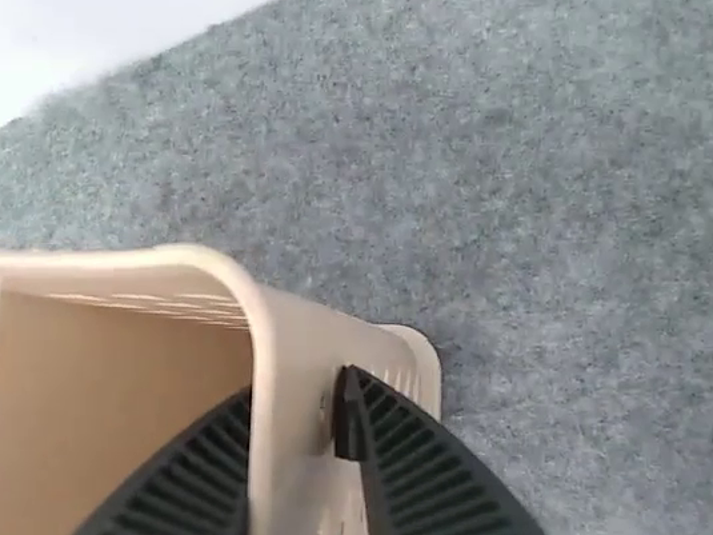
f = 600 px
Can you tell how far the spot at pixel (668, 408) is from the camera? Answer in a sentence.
I'd say 20.5cm.

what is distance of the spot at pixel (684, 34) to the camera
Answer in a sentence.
I'd estimate 22.4cm.

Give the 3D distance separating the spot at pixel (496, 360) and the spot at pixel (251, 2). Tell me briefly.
Estimated: 19.6cm.

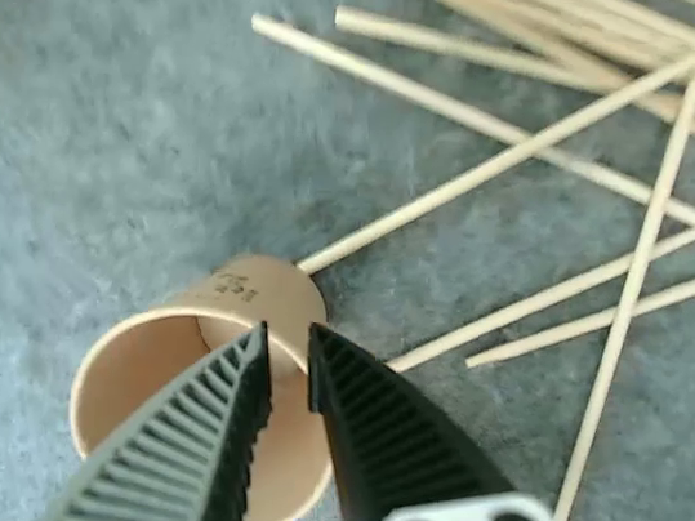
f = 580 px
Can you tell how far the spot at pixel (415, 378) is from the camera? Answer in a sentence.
I'd say 24.2cm.

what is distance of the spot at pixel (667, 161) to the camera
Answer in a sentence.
I'd estimate 21.8cm.

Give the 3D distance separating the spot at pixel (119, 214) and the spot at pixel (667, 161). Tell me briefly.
Estimated: 20.9cm.

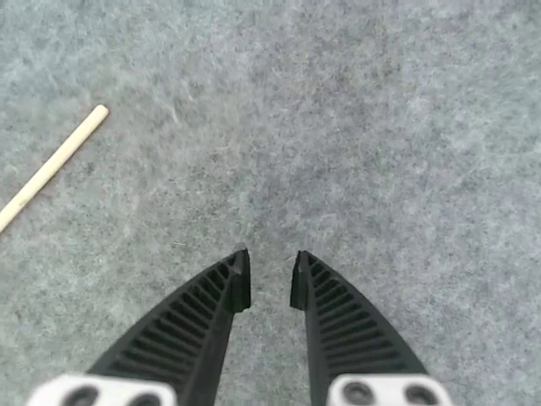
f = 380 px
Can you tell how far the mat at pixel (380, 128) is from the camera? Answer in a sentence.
I'd say 16.4cm.

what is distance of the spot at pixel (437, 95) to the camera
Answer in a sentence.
I'd estimate 16.5cm.

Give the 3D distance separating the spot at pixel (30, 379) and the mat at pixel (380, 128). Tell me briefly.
Estimated: 17.9cm.

